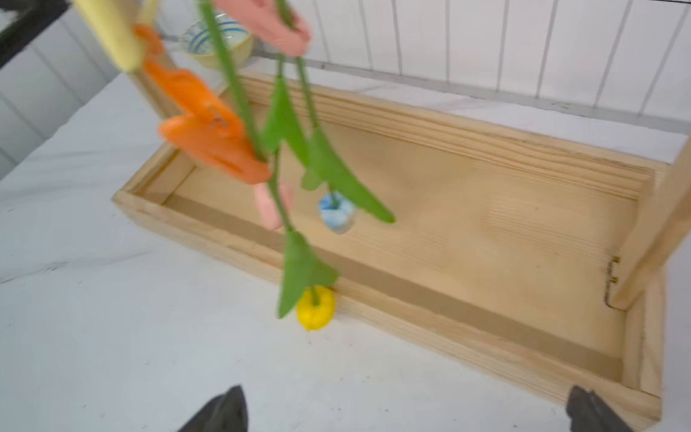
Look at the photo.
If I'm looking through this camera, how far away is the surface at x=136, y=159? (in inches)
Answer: about 24.5in
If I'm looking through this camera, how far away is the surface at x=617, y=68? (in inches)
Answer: about 18.0in
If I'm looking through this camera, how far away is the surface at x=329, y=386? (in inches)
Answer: about 15.4in
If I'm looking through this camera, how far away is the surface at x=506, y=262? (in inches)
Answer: about 15.9in
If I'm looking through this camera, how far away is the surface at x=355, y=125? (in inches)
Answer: about 21.7in
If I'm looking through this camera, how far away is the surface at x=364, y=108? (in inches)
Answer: about 20.4in
